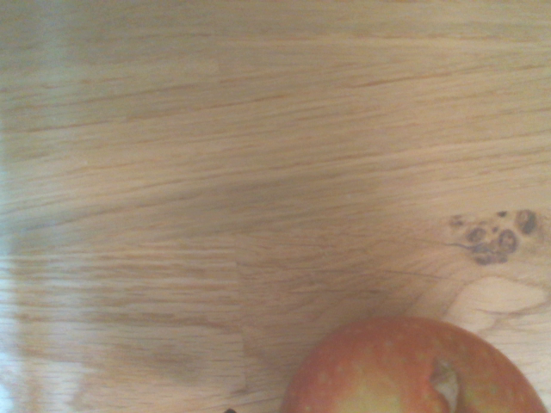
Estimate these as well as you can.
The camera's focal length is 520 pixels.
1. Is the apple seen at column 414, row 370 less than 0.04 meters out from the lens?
no
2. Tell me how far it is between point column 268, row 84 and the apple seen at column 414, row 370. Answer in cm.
~8.9 centimeters
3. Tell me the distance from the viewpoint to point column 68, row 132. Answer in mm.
~151 millimeters
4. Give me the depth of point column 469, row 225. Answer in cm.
~16.2 centimeters
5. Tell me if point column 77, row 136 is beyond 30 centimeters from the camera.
no
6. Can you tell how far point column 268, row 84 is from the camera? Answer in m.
~0.155 meters
